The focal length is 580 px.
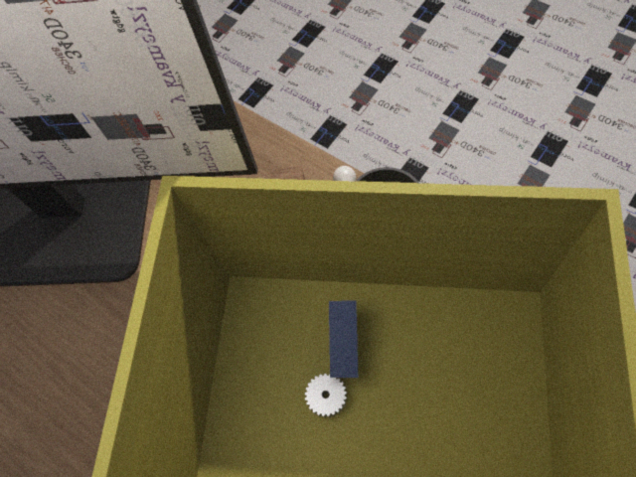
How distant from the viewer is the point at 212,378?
25.58 inches

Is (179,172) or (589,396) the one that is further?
(179,172)

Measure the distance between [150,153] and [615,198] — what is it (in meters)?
0.437

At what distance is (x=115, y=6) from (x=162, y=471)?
0.386 m

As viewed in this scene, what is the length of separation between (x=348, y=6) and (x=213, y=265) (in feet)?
5.344

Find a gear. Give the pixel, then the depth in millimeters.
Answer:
(330, 402), 610 millimeters

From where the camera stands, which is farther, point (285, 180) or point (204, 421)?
point (204, 421)

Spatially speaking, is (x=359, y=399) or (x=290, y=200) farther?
(x=359, y=399)

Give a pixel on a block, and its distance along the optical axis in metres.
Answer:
(343,339), 0.606 metres

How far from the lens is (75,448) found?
63.9 cm

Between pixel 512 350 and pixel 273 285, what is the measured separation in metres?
0.278

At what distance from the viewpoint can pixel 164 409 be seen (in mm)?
514

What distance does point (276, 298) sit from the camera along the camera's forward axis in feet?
2.251

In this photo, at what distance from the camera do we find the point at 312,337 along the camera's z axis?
2.173 feet

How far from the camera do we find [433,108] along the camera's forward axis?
180.4 cm

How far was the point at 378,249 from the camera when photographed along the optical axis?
0.592 metres

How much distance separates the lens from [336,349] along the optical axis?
1.983 ft

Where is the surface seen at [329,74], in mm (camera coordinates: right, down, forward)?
(37, -536, 1902)

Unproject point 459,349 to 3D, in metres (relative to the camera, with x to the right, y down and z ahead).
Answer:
(0.155, 0.121, 0.640)
